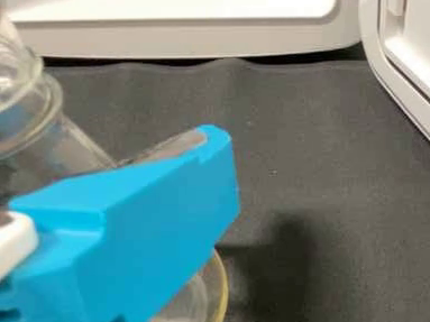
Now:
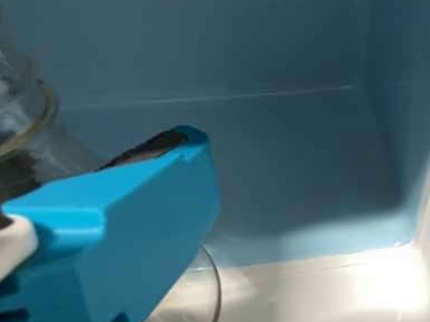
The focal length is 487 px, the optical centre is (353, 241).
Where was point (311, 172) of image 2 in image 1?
out of view
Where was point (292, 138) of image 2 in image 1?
out of view
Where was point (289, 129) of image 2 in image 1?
out of view
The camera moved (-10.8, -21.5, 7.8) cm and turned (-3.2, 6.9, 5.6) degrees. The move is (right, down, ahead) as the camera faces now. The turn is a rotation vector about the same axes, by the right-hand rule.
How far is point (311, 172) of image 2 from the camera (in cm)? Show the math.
In image 1: out of view, so can't triangulate
Depth ≈ 26.6 cm
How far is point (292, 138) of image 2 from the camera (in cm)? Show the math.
In image 1: out of view, so can't triangulate
Depth ≈ 27.9 cm
